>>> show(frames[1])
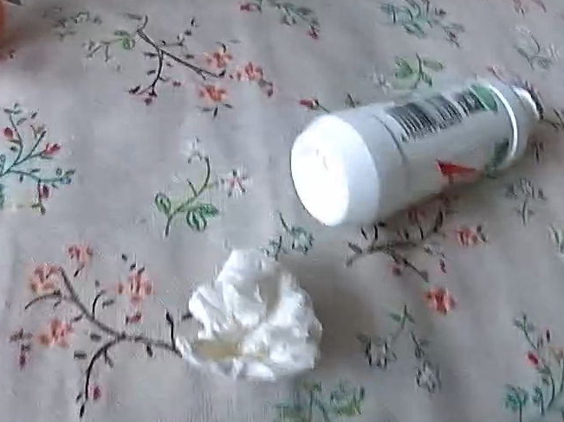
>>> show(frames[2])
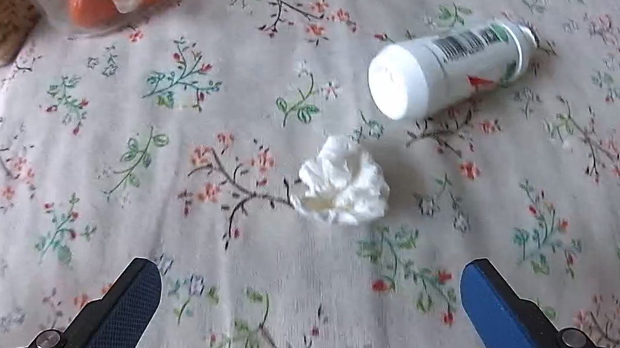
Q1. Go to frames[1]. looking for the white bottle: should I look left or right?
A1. Right.

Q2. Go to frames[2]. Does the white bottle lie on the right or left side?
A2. Right.

